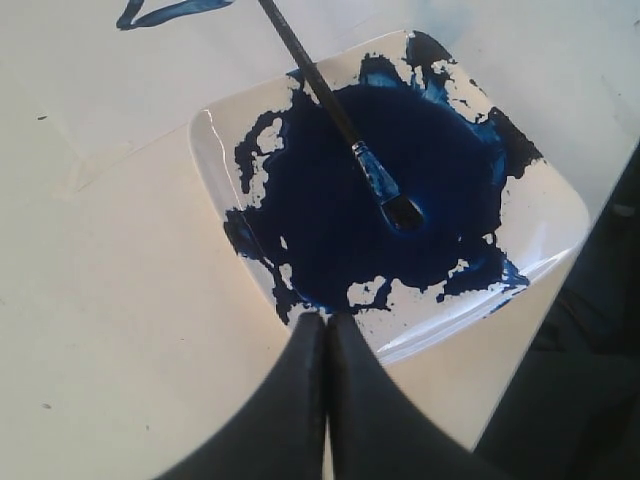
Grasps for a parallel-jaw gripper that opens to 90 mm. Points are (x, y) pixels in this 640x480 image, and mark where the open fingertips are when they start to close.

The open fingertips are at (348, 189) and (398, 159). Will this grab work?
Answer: Yes

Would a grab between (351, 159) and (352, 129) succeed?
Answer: No

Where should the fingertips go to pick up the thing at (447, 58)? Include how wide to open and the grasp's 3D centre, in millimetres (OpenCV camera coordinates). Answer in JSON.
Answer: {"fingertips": [[341, 170], [386, 152]], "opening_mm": 39, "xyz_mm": [35, -43, 376]}

